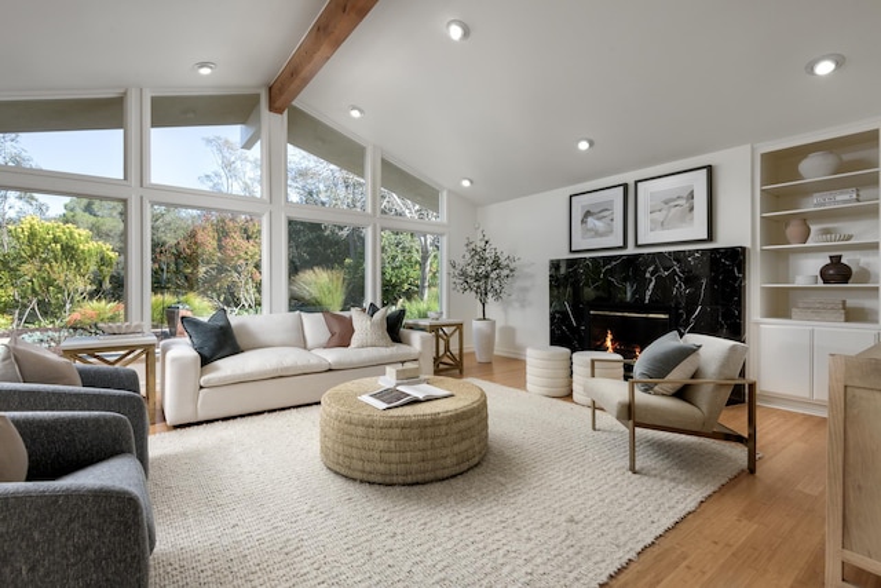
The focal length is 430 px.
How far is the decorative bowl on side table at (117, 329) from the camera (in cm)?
349.2
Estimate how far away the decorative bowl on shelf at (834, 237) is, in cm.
364.3
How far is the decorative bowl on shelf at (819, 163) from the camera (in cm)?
368.8
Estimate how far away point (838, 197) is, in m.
3.627
